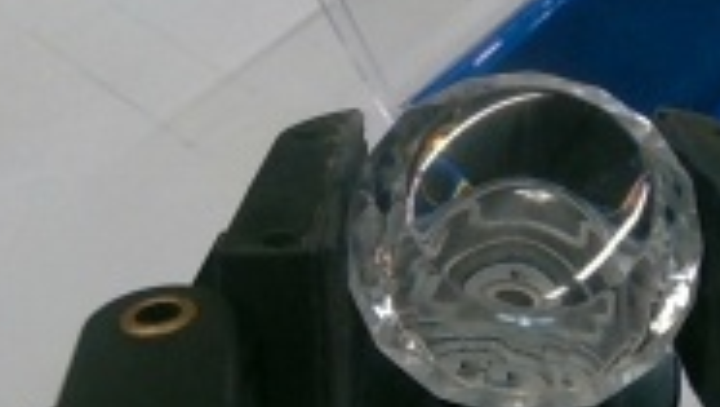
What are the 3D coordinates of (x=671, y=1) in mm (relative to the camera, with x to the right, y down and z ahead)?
(105, -68, 274)

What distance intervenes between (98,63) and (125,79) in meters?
0.017

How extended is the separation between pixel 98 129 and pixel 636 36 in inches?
7.37

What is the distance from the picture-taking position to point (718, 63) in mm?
253

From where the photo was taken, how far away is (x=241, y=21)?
0.332 metres

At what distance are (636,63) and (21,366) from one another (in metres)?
0.205

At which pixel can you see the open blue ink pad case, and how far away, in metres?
(660, 5), 0.273 metres

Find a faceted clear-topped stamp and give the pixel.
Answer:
(524, 269)

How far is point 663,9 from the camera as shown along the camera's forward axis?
0.891 feet

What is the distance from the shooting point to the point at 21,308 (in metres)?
0.266

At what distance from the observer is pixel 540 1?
0.284 m

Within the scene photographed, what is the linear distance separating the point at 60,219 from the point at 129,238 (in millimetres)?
28

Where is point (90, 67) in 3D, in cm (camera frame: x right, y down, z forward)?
(-9.9, -5.0, 33.1)

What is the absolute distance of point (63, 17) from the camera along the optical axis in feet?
1.163

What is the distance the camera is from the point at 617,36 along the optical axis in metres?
0.268

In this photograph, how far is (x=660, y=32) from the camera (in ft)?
0.871
